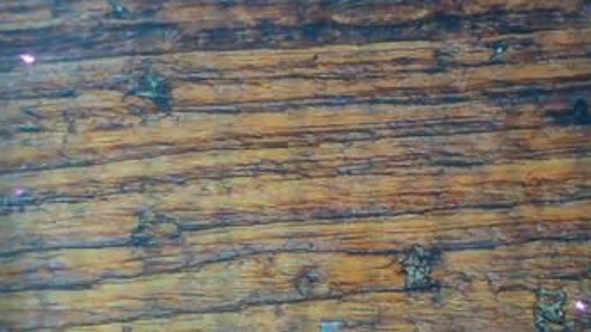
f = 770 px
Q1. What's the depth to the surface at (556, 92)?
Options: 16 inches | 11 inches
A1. 16 inches

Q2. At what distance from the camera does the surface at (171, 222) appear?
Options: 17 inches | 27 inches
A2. 17 inches

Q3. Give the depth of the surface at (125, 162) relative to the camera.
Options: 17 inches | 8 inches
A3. 17 inches

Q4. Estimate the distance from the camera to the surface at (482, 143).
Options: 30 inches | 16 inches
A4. 16 inches

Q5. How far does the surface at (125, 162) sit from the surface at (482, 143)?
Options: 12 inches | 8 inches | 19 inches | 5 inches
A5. 8 inches

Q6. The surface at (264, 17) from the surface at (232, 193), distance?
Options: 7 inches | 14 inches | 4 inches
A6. 4 inches

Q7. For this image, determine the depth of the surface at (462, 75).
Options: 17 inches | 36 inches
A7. 17 inches

